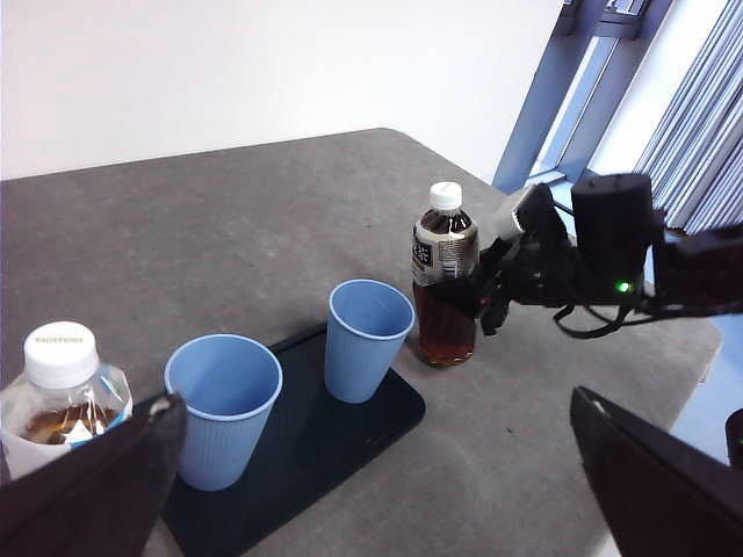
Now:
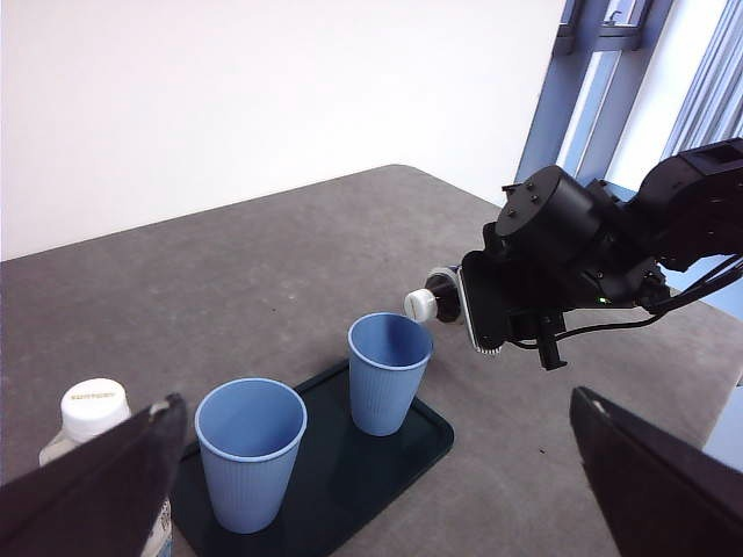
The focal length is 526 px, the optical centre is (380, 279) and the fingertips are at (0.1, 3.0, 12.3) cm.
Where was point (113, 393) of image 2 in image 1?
[82, 339]
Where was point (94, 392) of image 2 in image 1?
[61, 337]
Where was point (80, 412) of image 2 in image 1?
[45, 357]
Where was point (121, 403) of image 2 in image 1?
[91, 350]
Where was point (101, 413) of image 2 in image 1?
[69, 359]
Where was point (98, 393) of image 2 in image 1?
[65, 338]
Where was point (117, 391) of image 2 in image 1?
[86, 337]
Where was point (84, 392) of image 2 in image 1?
[50, 335]
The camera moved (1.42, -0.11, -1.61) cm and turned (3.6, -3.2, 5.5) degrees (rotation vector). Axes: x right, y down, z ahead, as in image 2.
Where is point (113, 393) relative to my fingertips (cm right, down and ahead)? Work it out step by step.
Match in image 1: (82, 339)
Lens distortion: small
With the camera's turn undone = (82, 339) rotated by (-3.6, 3.2, -5.5) degrees = (125, 397)
Shift in x = 125 - 113 = 12 px
Pixels from centre = 125 - 380 = -255 px
Depth = (focal length × move right - pixels from centre × move ahead) / shift = (526 × 1.42 - (-255) × (-1.61)) / 12 = (746.92 - 410.55) / 12 = 336.37 / 12 = 28.0 cm
Right of the camera = (x - centre x) × depth / focal length = (113 - 380) × 28.0 / 526 = -14.2 cm
Down from the camera = (y - centre y) × depth / focal length = (393 - 279) × 28.0 / 526 = 6.1 cm
Offset = (right, down, depth) - fingertips = (-14.2, 6.1, 28.0) - (0.1, 3.0, 12.3) = (-14.3, 3.1, 15.7) cm
Between the fingers? no
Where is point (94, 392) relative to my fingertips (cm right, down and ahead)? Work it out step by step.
Match in image 1: (61, 337)
Lens distortion: small, but the shift is too small to rely on once the turn is undone
Estimated depth ≈ 27.9 cm
Right of the camera ≈ -15.0 cm
Down from the camera ≈ 6.0 cm
Offset = (right, down, depth) - fingertips = (-15.0, 6.0, 27.9) - (0.1, 3.0, 12.3) = (-15.1, 3.0, 15.6) cm
Between the fingers? no
